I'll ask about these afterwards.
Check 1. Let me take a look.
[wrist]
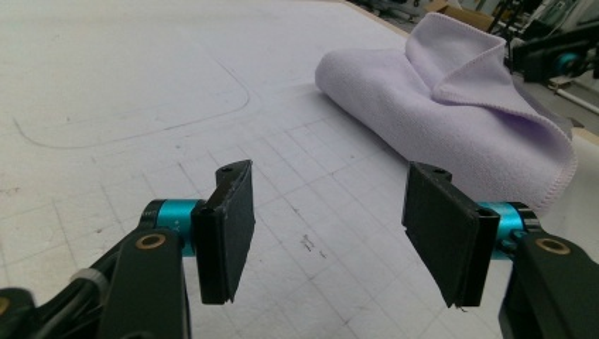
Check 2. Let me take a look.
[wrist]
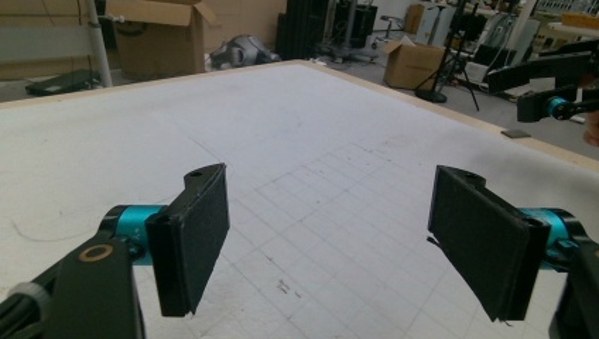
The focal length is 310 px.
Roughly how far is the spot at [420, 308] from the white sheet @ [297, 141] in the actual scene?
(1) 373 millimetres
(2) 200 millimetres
(2) 200 millimetres

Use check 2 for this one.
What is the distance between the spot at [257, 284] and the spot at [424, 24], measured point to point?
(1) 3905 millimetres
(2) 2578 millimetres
(1) 3905 millimetres

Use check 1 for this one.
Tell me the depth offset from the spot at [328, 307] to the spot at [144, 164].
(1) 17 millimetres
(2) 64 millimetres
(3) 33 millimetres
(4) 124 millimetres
(3) 33 millimetres

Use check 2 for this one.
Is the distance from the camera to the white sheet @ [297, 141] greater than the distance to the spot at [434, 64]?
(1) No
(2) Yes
(1) No

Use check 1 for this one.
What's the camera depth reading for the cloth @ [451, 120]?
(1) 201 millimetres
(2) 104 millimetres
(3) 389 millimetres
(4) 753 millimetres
(1) 201 millimetres

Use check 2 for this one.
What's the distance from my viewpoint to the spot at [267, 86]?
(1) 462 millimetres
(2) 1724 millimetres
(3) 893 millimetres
(1) 462 millimetres

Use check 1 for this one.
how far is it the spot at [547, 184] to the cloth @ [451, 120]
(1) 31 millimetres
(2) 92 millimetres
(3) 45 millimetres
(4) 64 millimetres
(4) 64 millimetres

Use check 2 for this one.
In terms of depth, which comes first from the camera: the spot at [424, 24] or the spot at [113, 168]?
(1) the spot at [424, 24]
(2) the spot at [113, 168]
(2) the spot at [113, 168]

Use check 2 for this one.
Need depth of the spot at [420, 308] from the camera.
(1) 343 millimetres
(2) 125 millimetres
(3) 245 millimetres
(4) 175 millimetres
(4) 175 millimetres

